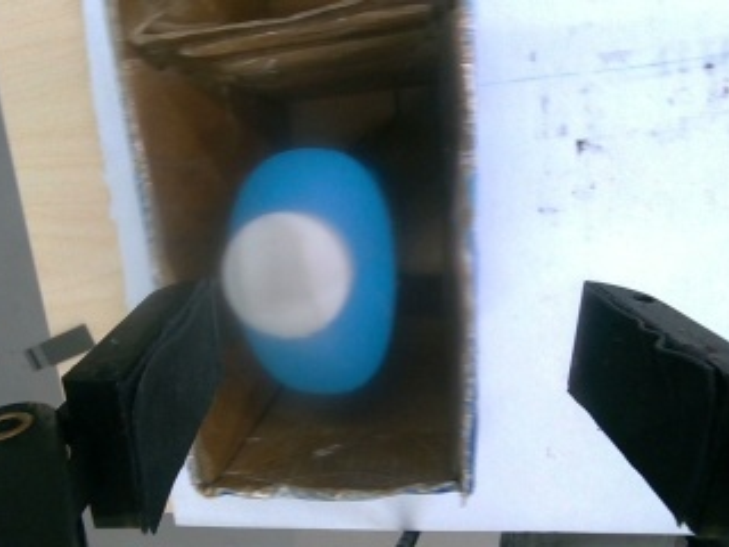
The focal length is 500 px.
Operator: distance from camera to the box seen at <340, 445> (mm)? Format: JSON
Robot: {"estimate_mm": 202}
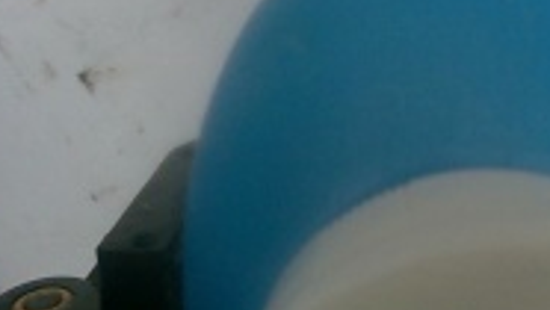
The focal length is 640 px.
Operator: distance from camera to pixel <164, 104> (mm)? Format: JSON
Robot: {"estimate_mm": 228}
